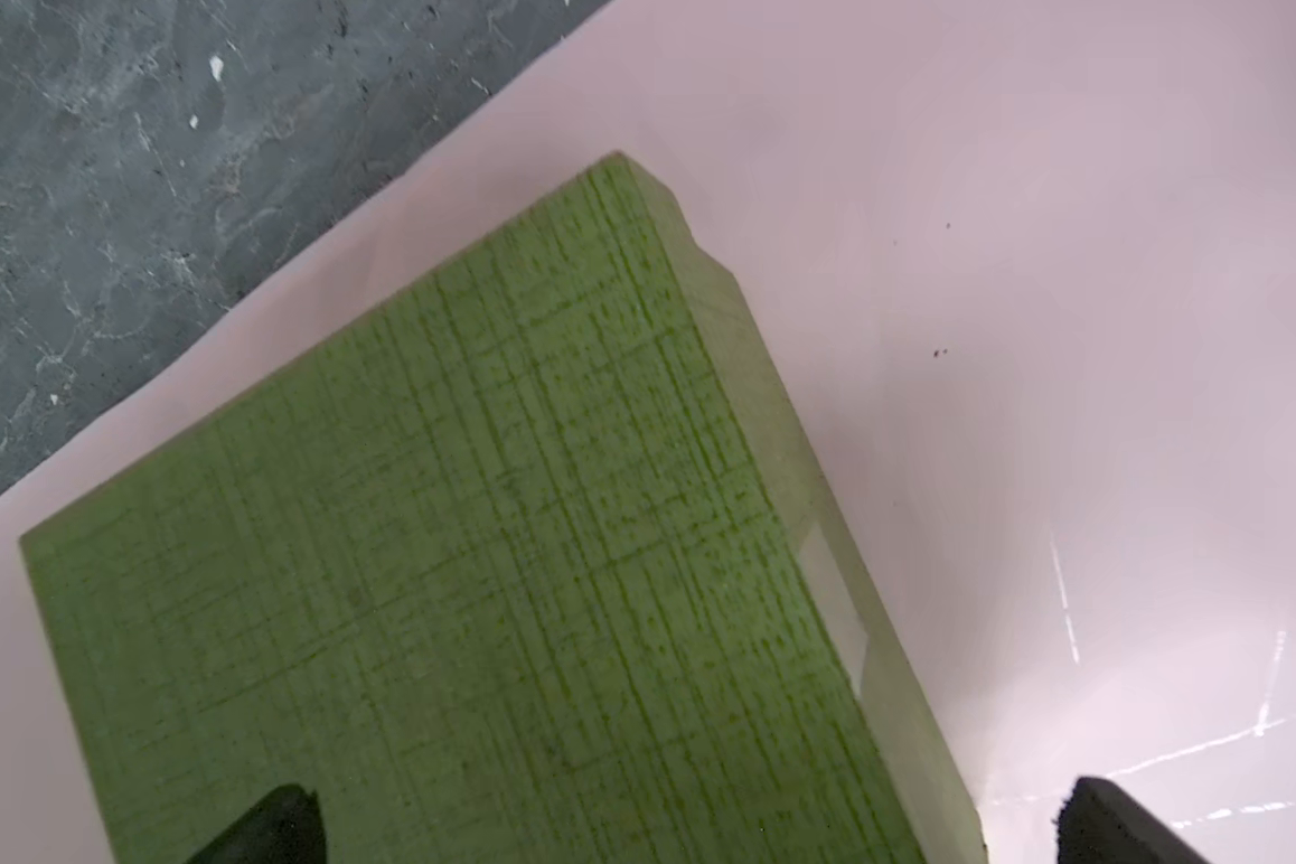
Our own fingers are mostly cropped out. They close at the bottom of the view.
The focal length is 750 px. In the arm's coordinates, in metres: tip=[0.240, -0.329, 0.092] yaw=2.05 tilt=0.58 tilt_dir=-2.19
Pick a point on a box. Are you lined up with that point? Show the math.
Box: pixel (524, 584)
Where the gripper would land: (696, 820)
Offset right in the image ~ -0.025 m
Offset up in the image ~ 0.029 m
Image right, in the arm's axes = (cos(yaw), sin(yaw)) = (cos(2.05), sin(2.05)) = (-0.461, 0.887)
Image up, in the arm's axes = (-sin(yaw), cos(yaw)) = (-0.887, -0.461)
Move = offset right * image right + offset up * image up = -0.025 * (-0.461, 0.887) + 0.029 * (-0.887, -0.461) = (-0.014, -0.036) m
Goal = tip + move = (0.240, -0.329) + (-0.014, -0.036) = (0.226, -0.365) m
Length of the move = sqrt((-0.014)**2 + (-0.036)**2) = 0.039 m
Lined up (within 0.02 m)? 0.039 >= 0.02, so no
